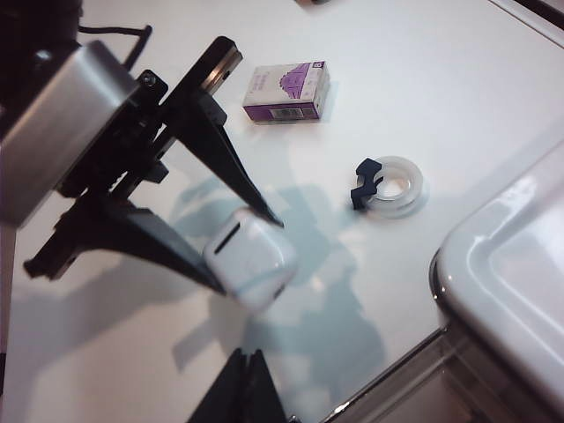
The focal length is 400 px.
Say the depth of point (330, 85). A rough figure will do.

403 millimeters

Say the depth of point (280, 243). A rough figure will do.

220 millimeters

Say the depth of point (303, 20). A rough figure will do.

479 millimeters

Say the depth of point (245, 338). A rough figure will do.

292 millimeters

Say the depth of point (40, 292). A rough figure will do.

380 millimeters

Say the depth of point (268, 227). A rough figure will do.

225 millimeters

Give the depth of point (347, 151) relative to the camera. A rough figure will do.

354 millimeters

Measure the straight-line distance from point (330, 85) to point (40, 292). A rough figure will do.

343 millimeters

